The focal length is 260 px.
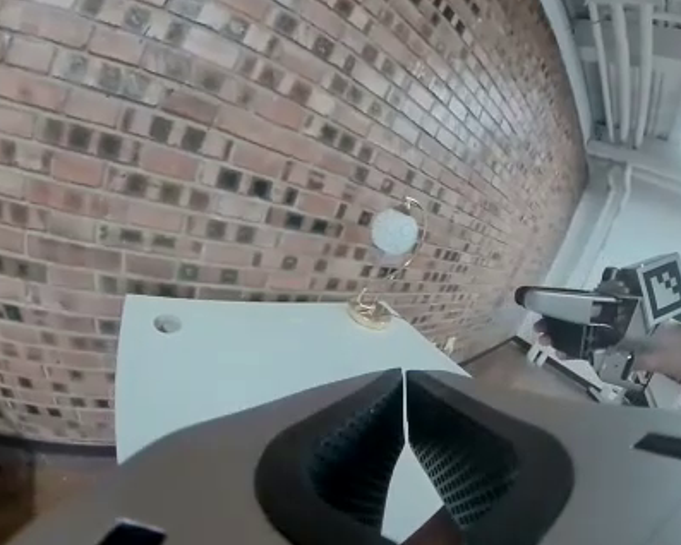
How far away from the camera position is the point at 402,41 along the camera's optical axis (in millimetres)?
537

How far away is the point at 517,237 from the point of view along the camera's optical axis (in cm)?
151.0

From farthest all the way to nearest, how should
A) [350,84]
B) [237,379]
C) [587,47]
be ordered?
[587,47]
[350,84]
[237,379]

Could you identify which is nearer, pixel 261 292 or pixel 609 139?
pixel 261 292

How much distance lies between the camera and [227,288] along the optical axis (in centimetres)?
69.6

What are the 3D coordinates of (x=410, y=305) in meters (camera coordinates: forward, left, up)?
(1.177, -0.322, -0.161)

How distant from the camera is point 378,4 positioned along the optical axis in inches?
17.86

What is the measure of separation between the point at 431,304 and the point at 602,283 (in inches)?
42.62

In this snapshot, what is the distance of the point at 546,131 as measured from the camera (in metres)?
1.116

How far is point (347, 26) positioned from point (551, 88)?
137.9cm

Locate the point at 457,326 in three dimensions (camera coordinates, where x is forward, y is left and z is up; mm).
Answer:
(1612, -764, -382)

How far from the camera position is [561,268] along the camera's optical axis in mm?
2469

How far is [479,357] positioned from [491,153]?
6.994 ft

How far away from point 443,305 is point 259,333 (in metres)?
1.057

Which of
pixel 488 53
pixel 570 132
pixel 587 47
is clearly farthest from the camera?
pixel 570 132

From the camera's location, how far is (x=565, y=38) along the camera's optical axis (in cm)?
78.3

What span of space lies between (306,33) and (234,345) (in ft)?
2.285

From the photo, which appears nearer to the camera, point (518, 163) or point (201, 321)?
point (201, 321)

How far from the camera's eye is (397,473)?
381 mm

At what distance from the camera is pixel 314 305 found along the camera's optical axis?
2.662 ft

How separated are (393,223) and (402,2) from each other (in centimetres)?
63.6

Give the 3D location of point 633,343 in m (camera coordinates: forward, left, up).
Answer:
(0.157, -0.287, -0.087)

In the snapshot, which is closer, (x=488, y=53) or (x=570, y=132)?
(x=488, y=53)
